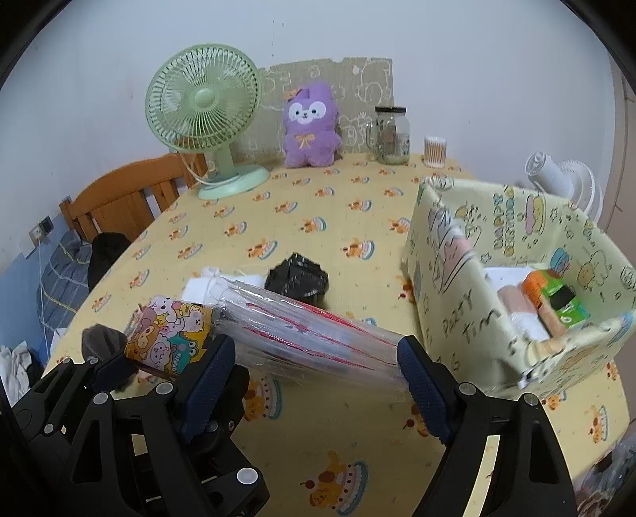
### What depth would a depth sensor at the camera report for the point at (375, 416)?
[1] 14cm
[2] 7cm
[3] 26cm
[1]

### Quick one: depth of the point at (206, 244)?
[1] 33cm
[2] 66cm
[3] 131cm
[1]

### Which sits in front relative to the camera, the point at (396, 198) or the point at (272, 360)?
[1] the point at (396, 198)
[2] the point at (272, 360)
[2]

### Can you tell me which is farther away, the point at (250, 195) or the point at (210, 229)?
[1] the point at (250, 195)
[2] the point at (210, 229)
[1]

### What's the 3D distance the point at (117, 359) to the point at (250, 195)?
[1] 15cm
[2] 24cm
[3] 65cm
[4] 40cm
[4]

### Find the distance between the point at (117, 359) and the camera.
[1] 44cm
[2] 89cm
[3] 22cm
[4] 11cm
[4]

